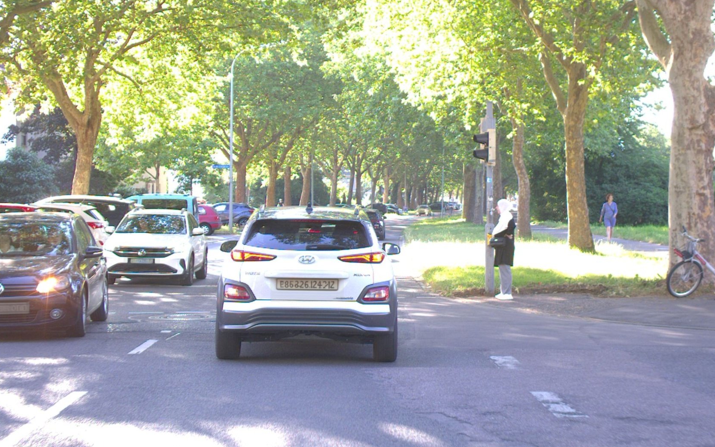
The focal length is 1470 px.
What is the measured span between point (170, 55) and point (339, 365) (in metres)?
35.3

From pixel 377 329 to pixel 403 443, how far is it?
390 centimetres

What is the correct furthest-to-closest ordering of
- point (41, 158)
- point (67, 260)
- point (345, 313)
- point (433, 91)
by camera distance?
point (41, 158)
point (433, 91)
point (67, 260)
point (345, 313)

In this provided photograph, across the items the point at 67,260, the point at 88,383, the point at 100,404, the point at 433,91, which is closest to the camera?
the point at 100,404

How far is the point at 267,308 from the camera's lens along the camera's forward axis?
44.9ft

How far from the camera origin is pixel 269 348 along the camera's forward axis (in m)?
14.2

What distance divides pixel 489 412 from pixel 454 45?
1596 inches

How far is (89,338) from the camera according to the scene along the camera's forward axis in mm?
17085

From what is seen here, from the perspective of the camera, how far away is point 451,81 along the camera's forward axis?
51.3 meters

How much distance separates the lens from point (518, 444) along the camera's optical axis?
32.1 feet

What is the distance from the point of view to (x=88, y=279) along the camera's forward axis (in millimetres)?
16952

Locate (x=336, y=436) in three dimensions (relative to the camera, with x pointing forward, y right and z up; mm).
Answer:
(10134, -145, -1453)

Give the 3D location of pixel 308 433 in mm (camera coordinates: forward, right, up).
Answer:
(10153, -339, -1440)

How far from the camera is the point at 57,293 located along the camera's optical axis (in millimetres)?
16678

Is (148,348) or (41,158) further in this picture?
(41,158)

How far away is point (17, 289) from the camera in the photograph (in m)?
16.4

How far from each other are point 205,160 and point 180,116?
2053 cm

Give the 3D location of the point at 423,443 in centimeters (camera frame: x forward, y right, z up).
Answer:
(987, 45, -147)

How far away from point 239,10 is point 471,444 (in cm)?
3498

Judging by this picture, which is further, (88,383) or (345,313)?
(345,313)

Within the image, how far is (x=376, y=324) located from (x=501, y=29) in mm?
32879

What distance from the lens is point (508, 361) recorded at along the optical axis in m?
15.2

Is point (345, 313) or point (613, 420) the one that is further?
point (345, 313)
